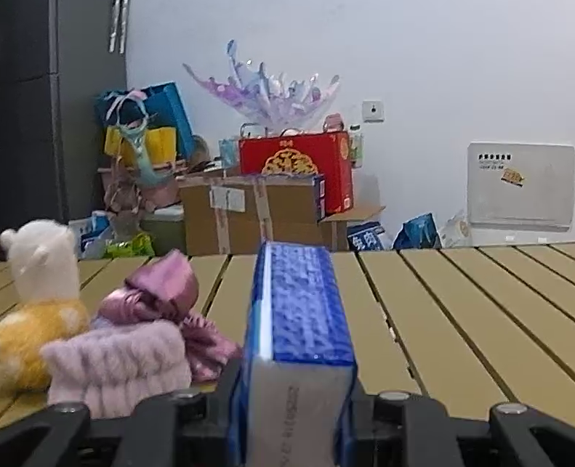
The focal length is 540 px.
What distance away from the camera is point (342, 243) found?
1991mm

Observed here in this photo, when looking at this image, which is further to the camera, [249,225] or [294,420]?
[249,225]

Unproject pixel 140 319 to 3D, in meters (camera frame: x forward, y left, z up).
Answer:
(0.386, 0.109, -0.064)

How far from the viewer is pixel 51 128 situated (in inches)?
87.30

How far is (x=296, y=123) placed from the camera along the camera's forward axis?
2290 millimetres

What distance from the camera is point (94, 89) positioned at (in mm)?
2433

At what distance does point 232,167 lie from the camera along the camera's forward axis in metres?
2.16

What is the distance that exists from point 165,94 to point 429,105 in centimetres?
114.7

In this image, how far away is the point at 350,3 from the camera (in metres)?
2.18

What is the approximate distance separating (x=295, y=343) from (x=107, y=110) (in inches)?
97.38

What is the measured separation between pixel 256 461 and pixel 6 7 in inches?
108.26

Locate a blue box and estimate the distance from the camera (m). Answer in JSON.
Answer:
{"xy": [298, 344], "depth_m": 0.108}

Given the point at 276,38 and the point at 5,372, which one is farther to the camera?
the point at 276,38

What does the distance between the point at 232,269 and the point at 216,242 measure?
1.21 metres

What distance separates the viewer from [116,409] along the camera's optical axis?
33.0 cm

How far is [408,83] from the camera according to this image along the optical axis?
216.0 centimetres

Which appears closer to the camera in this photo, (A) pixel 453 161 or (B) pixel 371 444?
(B) pixel 371 444

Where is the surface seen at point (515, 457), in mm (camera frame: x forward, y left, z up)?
(72, -35, -34)
